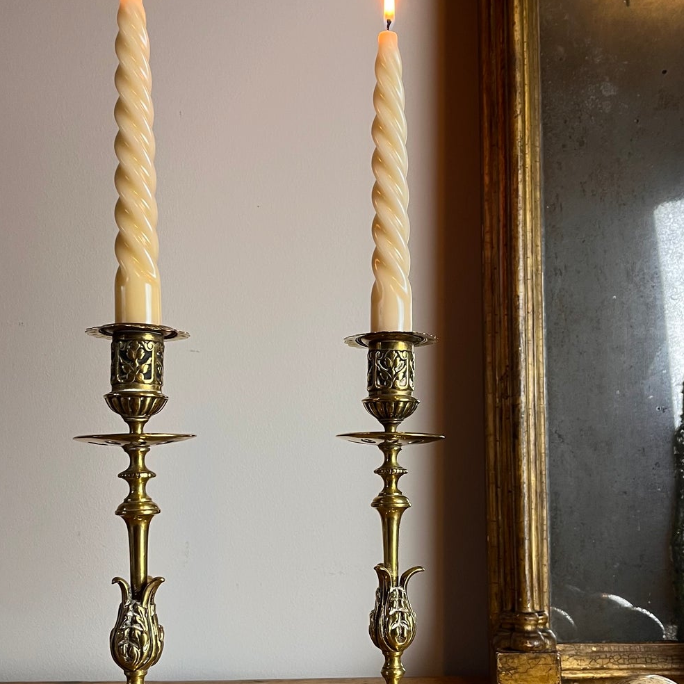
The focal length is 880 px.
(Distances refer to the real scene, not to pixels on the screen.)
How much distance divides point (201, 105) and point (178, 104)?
26mm

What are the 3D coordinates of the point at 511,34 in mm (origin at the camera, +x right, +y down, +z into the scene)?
(174, -314, 915)

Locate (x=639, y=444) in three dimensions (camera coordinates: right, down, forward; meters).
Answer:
(0.30, 0.10, 0.87)

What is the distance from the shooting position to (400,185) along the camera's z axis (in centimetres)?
61

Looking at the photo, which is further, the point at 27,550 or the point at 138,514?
the point at 27,550

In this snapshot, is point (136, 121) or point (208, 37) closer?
point (136, 121)

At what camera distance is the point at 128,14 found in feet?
1.85

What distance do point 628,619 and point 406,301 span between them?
0.46m

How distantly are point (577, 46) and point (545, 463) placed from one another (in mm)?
435

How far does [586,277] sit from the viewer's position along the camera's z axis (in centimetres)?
90

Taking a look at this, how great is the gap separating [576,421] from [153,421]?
441 millimetres

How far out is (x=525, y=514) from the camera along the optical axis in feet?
2.80

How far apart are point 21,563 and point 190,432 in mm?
222

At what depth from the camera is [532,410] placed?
2.86 feet

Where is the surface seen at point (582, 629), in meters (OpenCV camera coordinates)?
(0.24, 0.29, 0.85)

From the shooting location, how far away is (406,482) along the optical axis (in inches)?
36.8

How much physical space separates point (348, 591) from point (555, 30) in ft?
2.06

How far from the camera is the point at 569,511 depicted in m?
0.87

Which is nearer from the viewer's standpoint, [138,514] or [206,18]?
[138,514]

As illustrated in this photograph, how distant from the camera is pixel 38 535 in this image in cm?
92

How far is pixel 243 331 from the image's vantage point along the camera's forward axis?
3.10 ft
